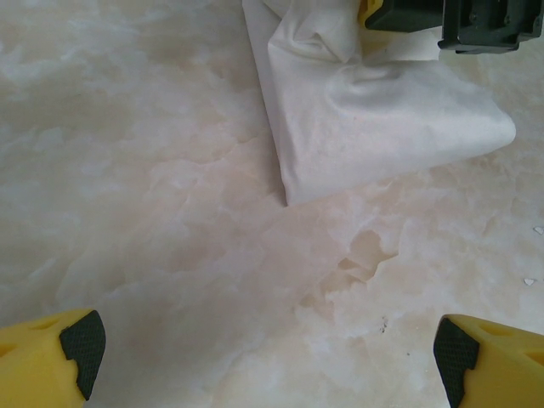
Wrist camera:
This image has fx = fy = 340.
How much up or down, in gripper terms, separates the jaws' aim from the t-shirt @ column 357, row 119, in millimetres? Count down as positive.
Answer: -31
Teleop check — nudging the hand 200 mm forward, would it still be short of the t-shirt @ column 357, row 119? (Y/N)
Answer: N
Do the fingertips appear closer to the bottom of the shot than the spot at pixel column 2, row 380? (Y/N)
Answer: N
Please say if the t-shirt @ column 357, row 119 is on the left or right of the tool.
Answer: right
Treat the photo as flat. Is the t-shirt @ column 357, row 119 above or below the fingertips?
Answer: above
